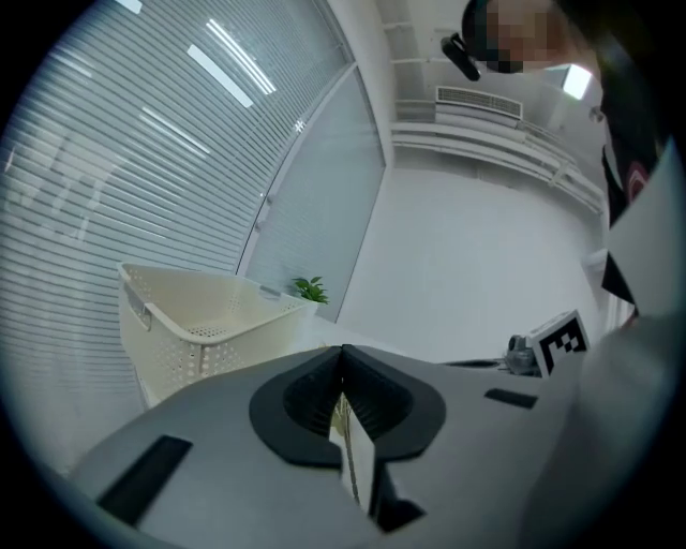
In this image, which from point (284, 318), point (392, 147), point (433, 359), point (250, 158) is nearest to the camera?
point (284, 318)

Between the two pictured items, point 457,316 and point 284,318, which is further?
point 457,316

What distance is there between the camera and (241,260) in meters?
0.492

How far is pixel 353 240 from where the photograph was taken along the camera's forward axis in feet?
4.324

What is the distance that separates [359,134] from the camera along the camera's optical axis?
36.97 inches

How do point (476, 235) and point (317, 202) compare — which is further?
point (476, 235)

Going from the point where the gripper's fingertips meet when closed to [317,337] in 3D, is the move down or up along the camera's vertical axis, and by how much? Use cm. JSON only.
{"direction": "down", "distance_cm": 19.5}

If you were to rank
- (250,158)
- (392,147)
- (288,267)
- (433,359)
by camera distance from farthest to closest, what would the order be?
(392,147) → (433,359) → (288,267) → (250,158)

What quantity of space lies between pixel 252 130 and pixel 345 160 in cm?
65.5

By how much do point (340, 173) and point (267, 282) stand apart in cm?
75.1

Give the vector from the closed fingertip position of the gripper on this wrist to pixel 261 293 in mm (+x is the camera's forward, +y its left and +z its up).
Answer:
(332, 241, -12)

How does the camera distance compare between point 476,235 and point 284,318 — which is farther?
point 476,235

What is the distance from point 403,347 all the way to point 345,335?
0.966 m

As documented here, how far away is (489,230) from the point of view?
1342 millimetres

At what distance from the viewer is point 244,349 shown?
6.73 inches

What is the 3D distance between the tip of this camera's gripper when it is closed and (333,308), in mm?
1249

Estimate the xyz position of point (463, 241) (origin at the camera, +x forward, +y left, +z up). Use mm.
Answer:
(1391, -1242, 296)

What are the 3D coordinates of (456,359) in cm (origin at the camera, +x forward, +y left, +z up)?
(124.0, -110.6, -85.3)

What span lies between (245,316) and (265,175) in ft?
1.560

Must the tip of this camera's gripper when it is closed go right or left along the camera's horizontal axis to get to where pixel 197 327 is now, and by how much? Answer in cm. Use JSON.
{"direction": "left", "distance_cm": 35.5}

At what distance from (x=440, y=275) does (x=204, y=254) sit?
66.03 inches

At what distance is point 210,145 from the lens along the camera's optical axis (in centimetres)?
29.5

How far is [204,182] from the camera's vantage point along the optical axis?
324mm

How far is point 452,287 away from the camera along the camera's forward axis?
1350 mm

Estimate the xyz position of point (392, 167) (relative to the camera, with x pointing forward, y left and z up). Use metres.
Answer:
(1.695, -0.625, 1.240)

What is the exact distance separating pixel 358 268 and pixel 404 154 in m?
1.626

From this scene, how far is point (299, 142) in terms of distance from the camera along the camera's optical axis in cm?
53.3
